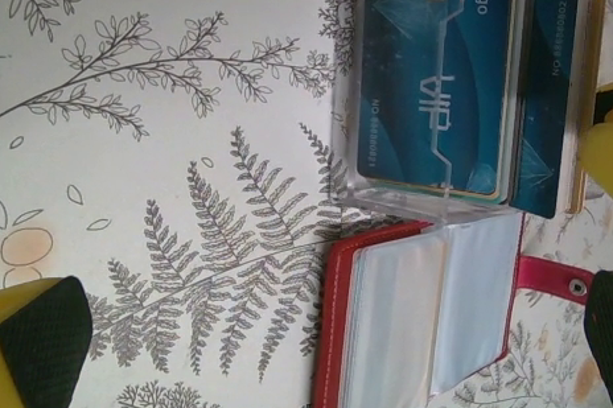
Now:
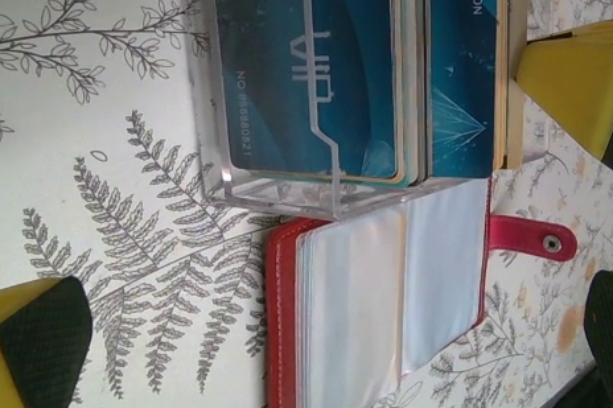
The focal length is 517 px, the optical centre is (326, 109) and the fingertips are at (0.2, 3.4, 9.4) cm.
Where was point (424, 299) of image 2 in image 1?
[456, 325]
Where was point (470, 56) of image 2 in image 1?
[546, 110]
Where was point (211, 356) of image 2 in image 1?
[271, 350]
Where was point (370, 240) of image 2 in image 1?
[415, 263]
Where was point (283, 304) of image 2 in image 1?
[337, 311]
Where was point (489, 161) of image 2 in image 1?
[553, 203]
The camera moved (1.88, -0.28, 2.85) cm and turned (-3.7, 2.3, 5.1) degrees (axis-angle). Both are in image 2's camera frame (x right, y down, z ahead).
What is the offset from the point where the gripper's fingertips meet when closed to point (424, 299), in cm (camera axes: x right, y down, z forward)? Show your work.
In image 1: (456, 325)
Lens distortion: small
Without the rotation = (456, 325) rotated by (3.7, -2.3, -5.1) degrees = (448, 274)
Disparity in y = 274 - 299 = -25 px
Pixels from centre = 274 - 109 = 165 px
Depth = (focal length * move down - pixels from centre * move ahead) / disparity = (517 * (-0.28) - 165 * 2.85) / (-25) = (-144.76 - 470.25) / (-25) = -615.01 / (-25) = 24.6 cm
Right of the camera = (x - centre x) * depth / focal length = (424 - 326) * 24.6 / 517 = 4.7 cm
Down from the camera = (y - centre y) * depth / focal length = (299 - 109) * 24.6 / 517 = 9.0 cm
Offset = (right, down, depth) - fingertips = (4.7, 9.0, 24.6) - (0.2, 3.4, 9.4) = (4.5, 5.6, 15.2) cm
Between the fingers? no
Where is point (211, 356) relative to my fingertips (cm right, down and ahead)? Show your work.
In image 1: (271, 350)
Lens distortion: small
Without the rotation = (271, 350) rotated by (3.7, -2.3, -5.1) degrees = (271, 316)
Disparity in x = 271 - 211 = 60 px
Pixels from centre = 271 - 326 = -55 px
Depth = (focal length * move right - pixels from centre * move ahead) / disparity = (517 * 1.88 - (-55) * 2.85) / 60 = (971.96 - (-156.75)) / 60 = 1128.71 / 60 = 18.8 cm
Right of the camera: about -4.3 cm
Down from the camera: about 9.1 cm
Offset = (right, down, depth) - fingertips = (-4.3, 9.1, 18.8) - (0.2, 3.4, 9.4) = (-4.5, 5.7, 9.4) cm
Between the fingers? no
